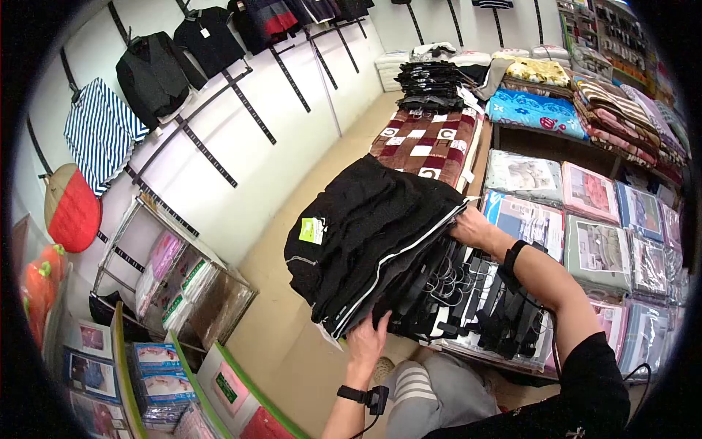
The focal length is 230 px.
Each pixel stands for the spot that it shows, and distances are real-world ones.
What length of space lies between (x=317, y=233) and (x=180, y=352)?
3.811 ft

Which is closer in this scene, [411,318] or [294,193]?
[411,318]

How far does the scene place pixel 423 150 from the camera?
88.8 cm

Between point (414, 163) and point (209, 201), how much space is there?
1.632 metres

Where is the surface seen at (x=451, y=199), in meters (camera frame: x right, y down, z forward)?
(0.183, -0.033, 0.398)

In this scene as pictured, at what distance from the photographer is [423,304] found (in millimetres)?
563

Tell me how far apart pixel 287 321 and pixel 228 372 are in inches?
26.66

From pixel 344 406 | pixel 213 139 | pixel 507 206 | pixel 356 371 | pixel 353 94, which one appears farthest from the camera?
pixel 353 94

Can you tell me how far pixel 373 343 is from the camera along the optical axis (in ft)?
1.326

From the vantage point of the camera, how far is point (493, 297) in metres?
0.525

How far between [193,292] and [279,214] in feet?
3.813

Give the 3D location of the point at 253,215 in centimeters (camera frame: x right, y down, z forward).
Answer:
(-90.5, -0.9, 187.3)

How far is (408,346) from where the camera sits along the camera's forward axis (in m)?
1.158

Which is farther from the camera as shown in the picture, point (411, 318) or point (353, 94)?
point (353, 94)

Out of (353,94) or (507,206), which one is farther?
(353,94)

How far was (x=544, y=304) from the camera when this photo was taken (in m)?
0.264

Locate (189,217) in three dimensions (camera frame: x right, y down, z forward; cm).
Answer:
(-138.7, 0.9, 150.9)

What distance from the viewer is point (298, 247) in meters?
0.732

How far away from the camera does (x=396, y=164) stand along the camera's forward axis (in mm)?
908

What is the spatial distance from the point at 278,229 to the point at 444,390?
185.7 centimetres

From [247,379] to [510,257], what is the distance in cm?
147.7

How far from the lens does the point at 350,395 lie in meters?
0.345

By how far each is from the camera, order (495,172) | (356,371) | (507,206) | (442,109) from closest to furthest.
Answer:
(356,371) → (507,206) → (495,172) → (442,109)
